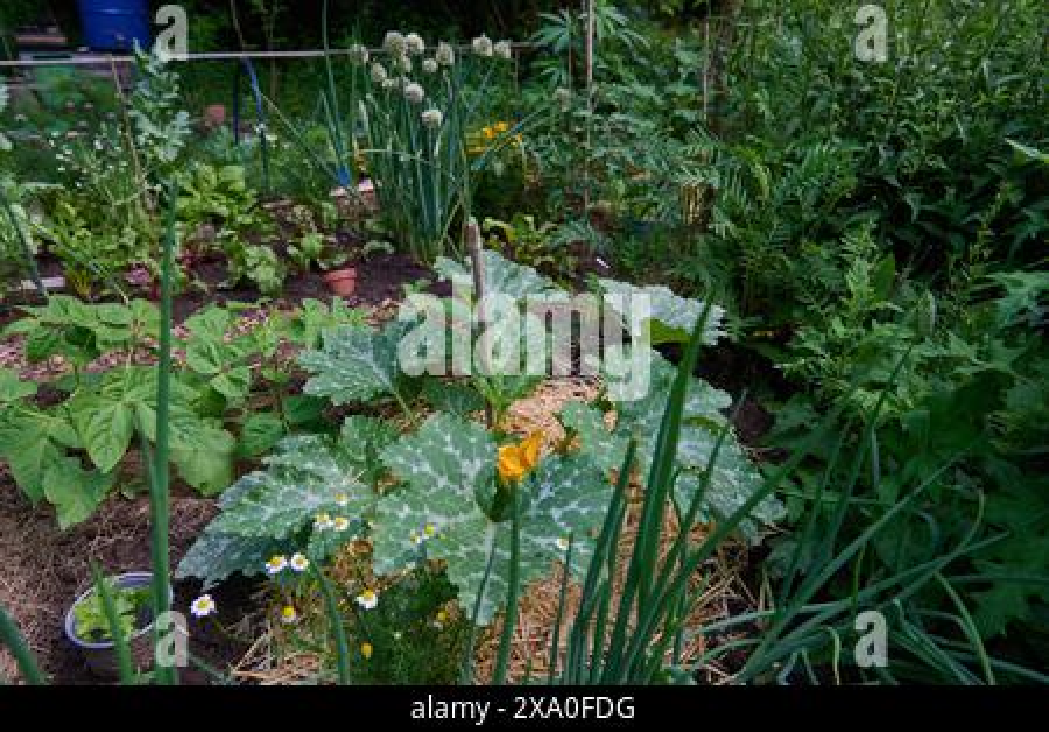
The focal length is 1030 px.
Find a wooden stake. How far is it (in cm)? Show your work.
Position in the image: (479, 297)
Edge pixels: (472, 217), (490, 427)
Size in pixels = √((490 − 472)² + (427 − 217)²) = 211 px
True size ≈ 48.0 cm
Distance = focal length × true size ÷ size in pixels = 1030 × 48.0 ÷ 211 = 234.3 cm
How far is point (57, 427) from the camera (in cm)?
245.2
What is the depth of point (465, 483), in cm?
232.0
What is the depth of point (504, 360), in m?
2.65
